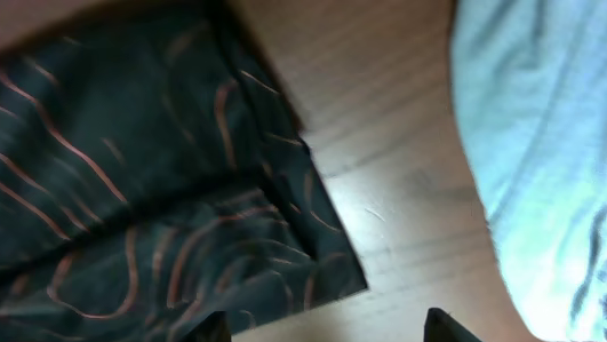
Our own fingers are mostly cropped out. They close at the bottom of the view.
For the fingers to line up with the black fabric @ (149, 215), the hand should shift 8.2 cm to the left.
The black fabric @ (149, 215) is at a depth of 17.2 cm.
